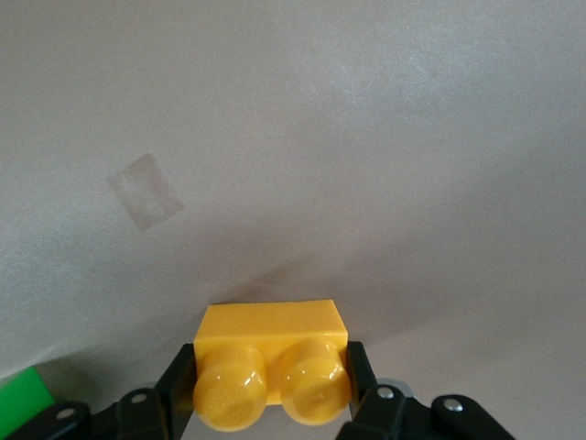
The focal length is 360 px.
Q1. Where in the image do you see a green brick, and how far from the camera (in centimeters)?
A1. x=23, y=393, 16 cm

Q2. What distance is the point at x=425, y=136 from the camera at? Answer in centimeters. A rough figure will do. Leave out the unit.
A2. 17

Q3. Is the point at x=117, y=161 less than 7 cm out from the lens?
A3. No

